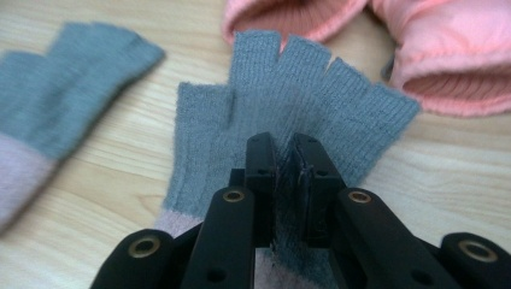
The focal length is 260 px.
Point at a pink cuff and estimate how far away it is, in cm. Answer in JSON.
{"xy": [311, 19], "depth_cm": 16.7}
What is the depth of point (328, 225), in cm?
7.1
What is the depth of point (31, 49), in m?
0.205
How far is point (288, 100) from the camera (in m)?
0.107
